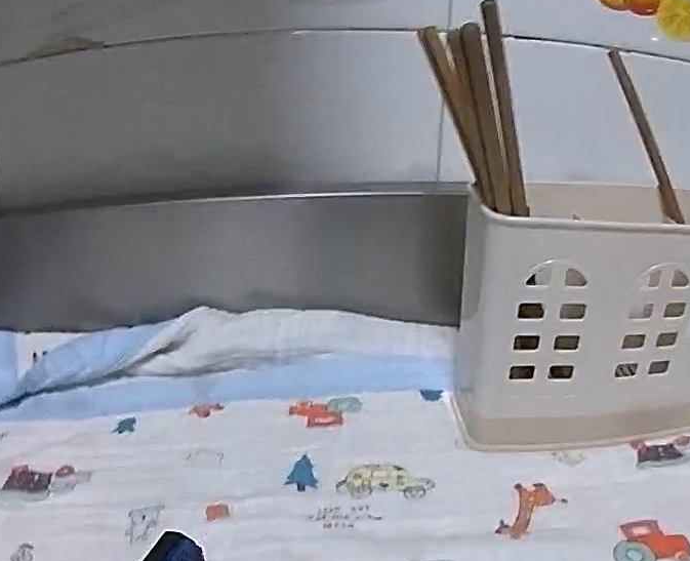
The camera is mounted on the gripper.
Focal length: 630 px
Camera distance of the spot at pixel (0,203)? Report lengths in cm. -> Around 42.6 cm.
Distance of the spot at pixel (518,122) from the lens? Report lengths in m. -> Around 0.428 m.
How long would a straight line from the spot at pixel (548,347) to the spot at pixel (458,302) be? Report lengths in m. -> Around 0.132 m.
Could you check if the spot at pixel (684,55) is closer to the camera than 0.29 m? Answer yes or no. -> No.
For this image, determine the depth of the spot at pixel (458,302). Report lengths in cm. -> Around 44.9 cm.
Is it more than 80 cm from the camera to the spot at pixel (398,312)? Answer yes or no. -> No.
